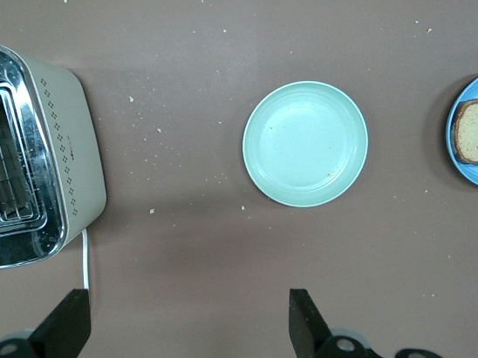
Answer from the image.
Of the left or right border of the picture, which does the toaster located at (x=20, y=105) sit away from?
right
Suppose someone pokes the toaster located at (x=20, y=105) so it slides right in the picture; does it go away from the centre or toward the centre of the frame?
toward the centre
